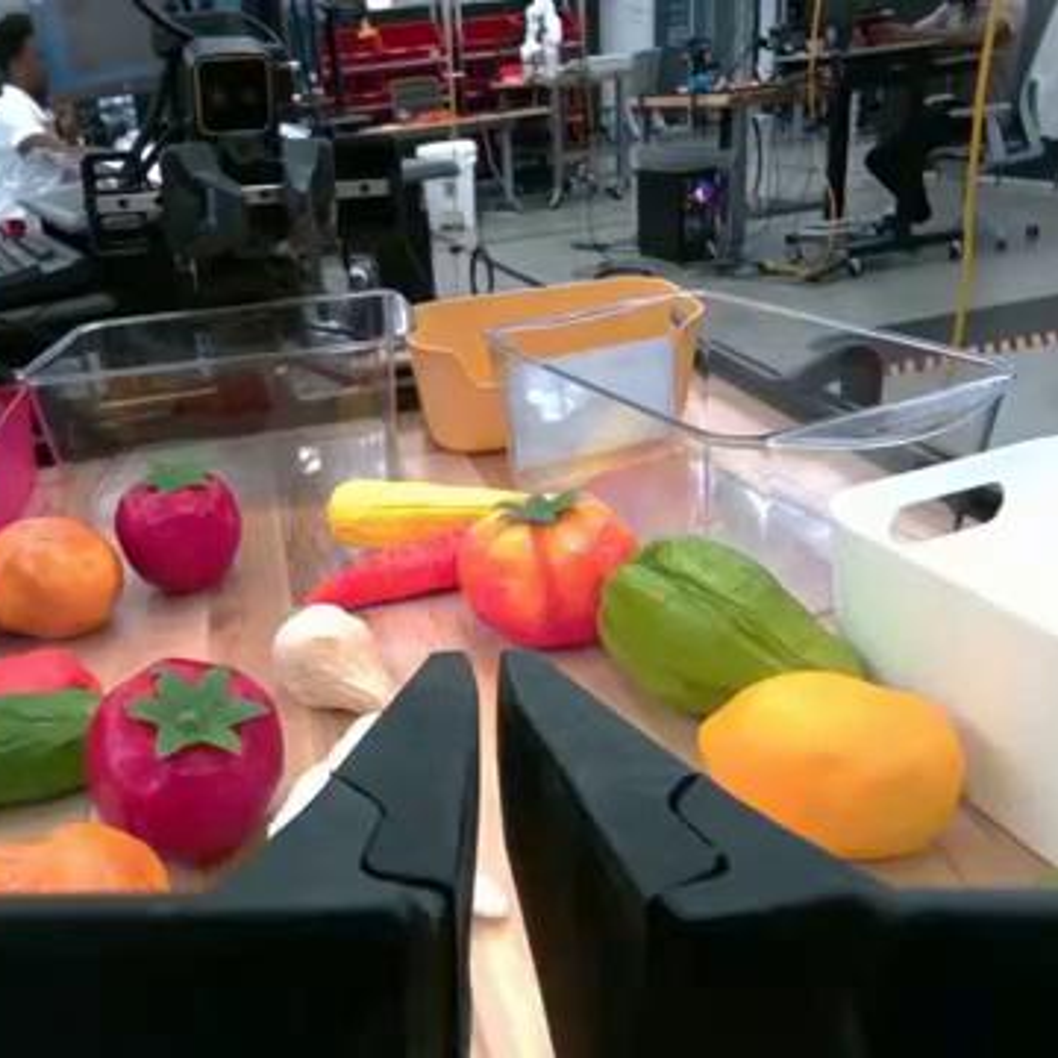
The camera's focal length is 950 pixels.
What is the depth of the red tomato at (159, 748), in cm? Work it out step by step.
Actual size ≈ 6.5 cm
Opposite edges: (91, 721), (274, 794)
Size in pixels = √((274 - 91)² + (794 - 721)²) = 197 px
Depth = focal length · actual size / size in pixels = 950 · 6.5 / 197 = 31.3 cm
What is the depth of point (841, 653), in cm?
32.9
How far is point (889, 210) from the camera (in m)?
4.32
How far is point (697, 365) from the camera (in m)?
0.73
